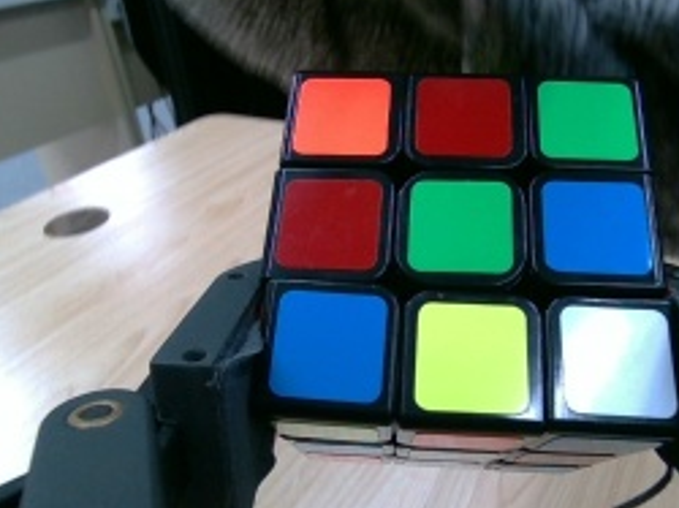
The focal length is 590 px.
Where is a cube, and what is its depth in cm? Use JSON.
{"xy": [468, 243], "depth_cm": 9.0}
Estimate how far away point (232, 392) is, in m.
0.076
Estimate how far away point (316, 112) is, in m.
0.097
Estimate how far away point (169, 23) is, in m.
1.399
